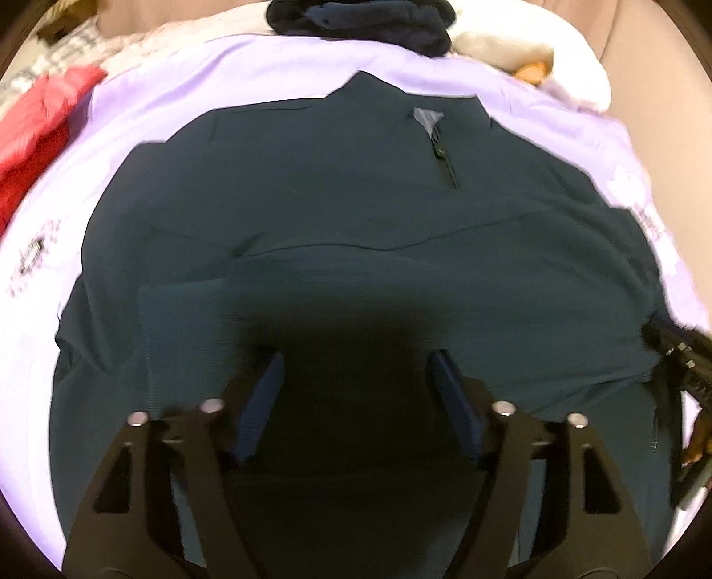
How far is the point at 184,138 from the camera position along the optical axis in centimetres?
17.1

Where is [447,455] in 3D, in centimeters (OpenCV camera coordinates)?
(3.8, 7.4, 9.5)

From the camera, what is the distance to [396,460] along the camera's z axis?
9.4cm

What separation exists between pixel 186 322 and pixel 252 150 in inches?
5.39

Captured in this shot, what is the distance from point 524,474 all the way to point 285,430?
3.40 inches

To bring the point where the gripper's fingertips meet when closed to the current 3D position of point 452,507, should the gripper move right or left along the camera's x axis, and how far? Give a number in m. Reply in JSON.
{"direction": "right", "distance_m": 0.042}

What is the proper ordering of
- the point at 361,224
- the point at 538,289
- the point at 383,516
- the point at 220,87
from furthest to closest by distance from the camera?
the point at 220,87 > the point at 361,224 > the point at 538,289 > the point at 383,516

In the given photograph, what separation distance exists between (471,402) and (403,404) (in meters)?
0.034

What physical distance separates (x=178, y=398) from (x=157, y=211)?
104mm

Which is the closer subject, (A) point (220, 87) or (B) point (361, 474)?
(B) point (361, 474)

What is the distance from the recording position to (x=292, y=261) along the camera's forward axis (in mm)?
107

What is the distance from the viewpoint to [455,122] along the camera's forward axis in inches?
9.68

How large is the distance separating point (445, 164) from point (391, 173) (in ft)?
0.208

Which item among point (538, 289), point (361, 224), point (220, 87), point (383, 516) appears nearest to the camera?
point (383, 516)

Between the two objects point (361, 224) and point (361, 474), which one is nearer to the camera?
point (361, 474)

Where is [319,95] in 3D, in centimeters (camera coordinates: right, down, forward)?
(-4.7, -23.7, 28.6)

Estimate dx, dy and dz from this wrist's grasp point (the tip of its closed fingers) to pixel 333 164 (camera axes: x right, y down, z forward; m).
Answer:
(-0.016, -0.119, 0.052)

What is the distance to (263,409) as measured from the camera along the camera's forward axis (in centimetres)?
8.0

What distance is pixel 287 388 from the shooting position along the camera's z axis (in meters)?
0.098

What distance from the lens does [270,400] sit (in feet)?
0.284

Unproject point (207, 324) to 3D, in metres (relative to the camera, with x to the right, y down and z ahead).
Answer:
(-0.058, 0.017, 0.094)

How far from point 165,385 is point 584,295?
22.7 cm

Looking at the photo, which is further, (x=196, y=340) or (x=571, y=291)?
(x=571, y=291)

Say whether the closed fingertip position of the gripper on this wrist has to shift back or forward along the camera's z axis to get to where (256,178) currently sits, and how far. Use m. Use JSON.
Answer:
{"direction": "forward", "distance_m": 0.027}

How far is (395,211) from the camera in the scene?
16.7 cm

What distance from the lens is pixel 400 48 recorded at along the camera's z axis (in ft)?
0.982

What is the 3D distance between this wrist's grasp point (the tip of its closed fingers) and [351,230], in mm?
67
